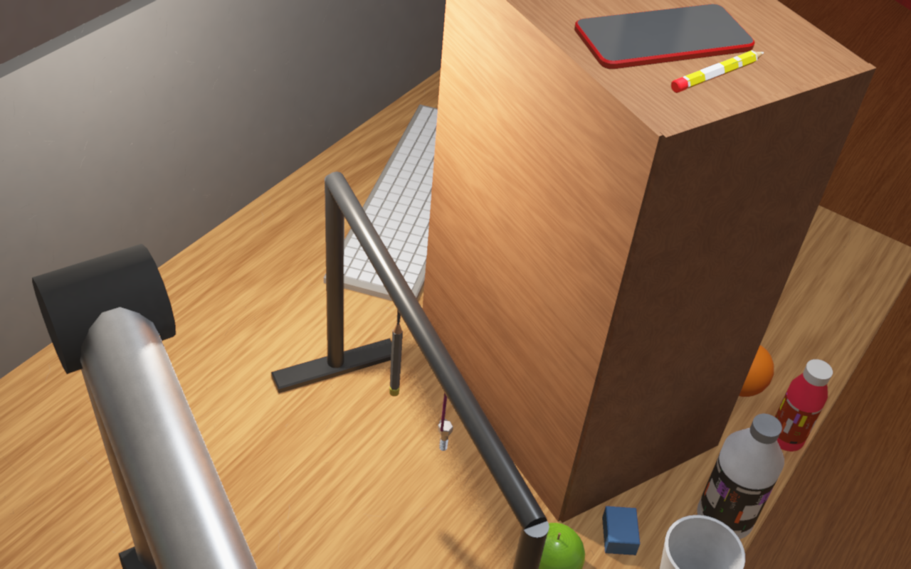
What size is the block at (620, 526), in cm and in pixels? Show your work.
True size ≈ 5.1 cm
Endpoints: (620, 507), (620, 554)
Size in the image = 554 − 507 = 47 px
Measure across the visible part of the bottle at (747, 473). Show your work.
True size ≈ 6.4 cm
Endpoints: (717, 458), (773, 486)
Size in the image = √((773 − 717)² + (486 − 458)²) = 63 px
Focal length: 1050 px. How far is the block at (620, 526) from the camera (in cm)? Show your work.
Distance from the camera = focal length × true size / size in the image = 1050 × 5.1 / 47 = 113.9 cm
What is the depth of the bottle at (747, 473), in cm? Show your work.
Distance from the camera = focal length × true size / size in the image = 1050 × 6.4 / 63 = 106.7 cm
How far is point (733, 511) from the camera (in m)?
1.158
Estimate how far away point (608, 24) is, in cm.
91.2
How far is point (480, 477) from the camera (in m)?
1.231
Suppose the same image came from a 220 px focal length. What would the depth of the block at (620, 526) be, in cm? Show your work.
Distance from the camera = focal length × true size / size in the image = 220 × 5.1 / 47 = 23.9 cm
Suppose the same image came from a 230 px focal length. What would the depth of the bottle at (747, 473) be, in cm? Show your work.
Distance from the camera = focal length × true size / size in the image = 230 × 6.4 / 63 = 23.4 cm
